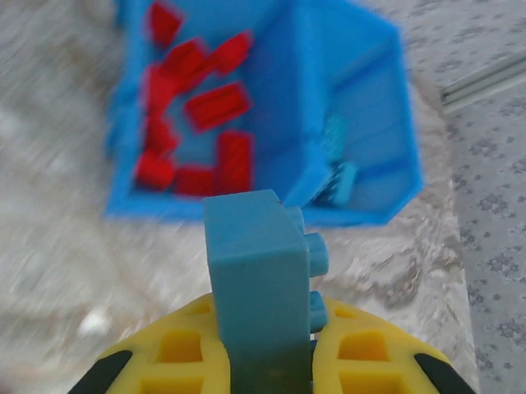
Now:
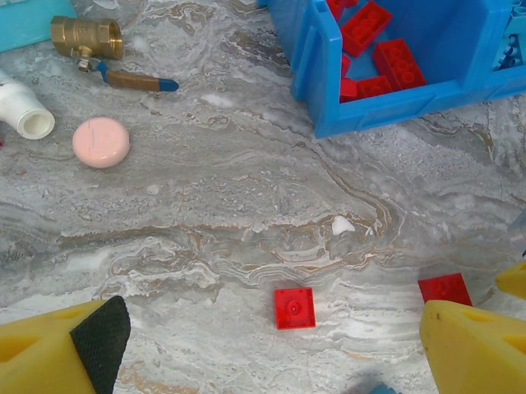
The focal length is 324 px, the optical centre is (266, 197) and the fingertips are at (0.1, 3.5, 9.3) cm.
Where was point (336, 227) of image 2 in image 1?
[85, 327]
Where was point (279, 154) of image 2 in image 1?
[51, 218]
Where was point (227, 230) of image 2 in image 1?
out of view
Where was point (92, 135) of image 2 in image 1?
out of view
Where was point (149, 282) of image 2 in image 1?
out of view
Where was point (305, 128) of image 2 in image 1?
[102, 193]
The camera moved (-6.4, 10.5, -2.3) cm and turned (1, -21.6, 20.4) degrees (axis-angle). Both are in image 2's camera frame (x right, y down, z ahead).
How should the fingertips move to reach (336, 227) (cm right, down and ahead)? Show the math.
Same point in image 1: (85, 327)
Lens distortion: small
With the camera's turn undone = (85, 327) rotated by (-1, 21.6, -20.4) degrees = (270, 350)
Shift in y = 350 − 227 = 123 px
Pixels from centre = 350 − 197 = 153 px
Depth = (focal length × move down − pixels from centre × move ahead) / shift = (324 × 10.5 − 153 × (-2.3)) / 123 = (3402 − (-351.9)) / 123 = 3753.9 / 123 = 30.5 cm
Right of the camera = (x − centre x) × depth / focal length = (336 − 266) × 30.5 / 324 = 6.6 cm
Down from the camera = (y − centre y) × depth / focal length = (227 − 197) × 30.5 / 324 = 2.8 cm
From the fingertips = (right, down, depth) − fingertips = (6.6, 2.8, 30.5) − (0.1, 3.5, 9.3) = (6.5, -0.7, 21.2) cm
Between the fingers? no
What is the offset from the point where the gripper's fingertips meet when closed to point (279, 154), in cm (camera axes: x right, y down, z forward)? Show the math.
Same point in image 1: (51, 218)
Lens distortion: small
With the camera's turn undone = (51, 218) rotated by (-1, 21.6, -20.4) degrees = (213, 264)
Shift in y = 264 − 154 = 110 px
Pixels from centre = 264 − 197 = 67 px
Depth = (focal length × move down − pixels from centre × move ahead) / shift = (324 × 10.5 − 67 × (-2.3)) / 110 = (3402 − (-154.1)) / 110 = 3556.1 / 110 = 32.3 cm
Right of the camera = (x − centre x) × depth / focal length = (279 − 266) × 32.3 / 324 = 1.3 cm
Down from the camera = (y − centre y) × depth / focal length = (154 − 197) × 32.3 / 324 = -4.3 cm
From the fingertips = (right, down, depth) − fingertips = (1.3, -4.3, 32.3) − (0.1, 3.5, 9.3) = (1.2, -7.8, 23.0) cm
Between the fingers? no
